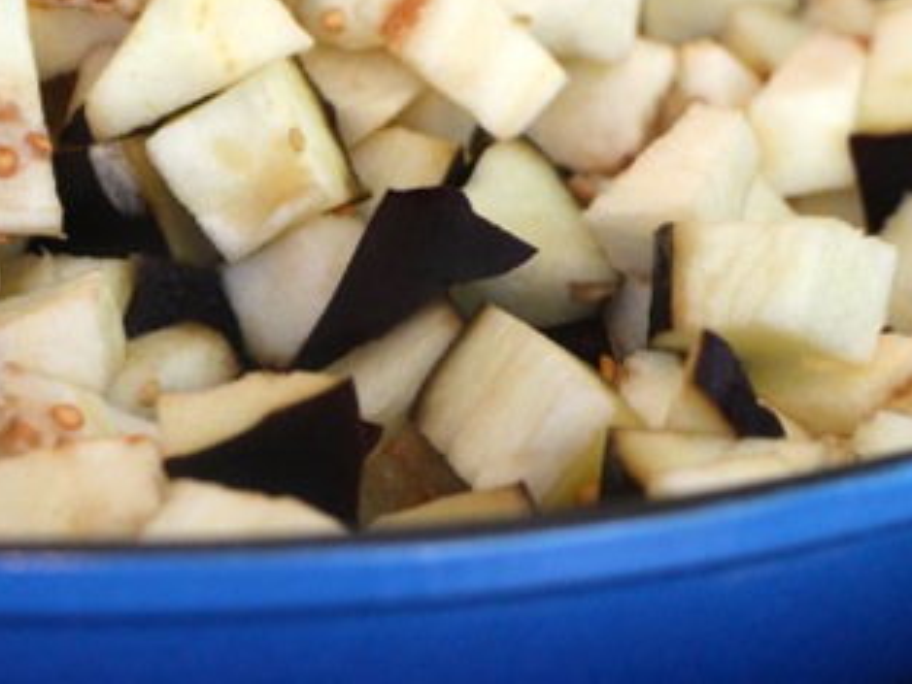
* **lens-to-purple eggplant skin near column 409, row 266 distance:** 16 inches
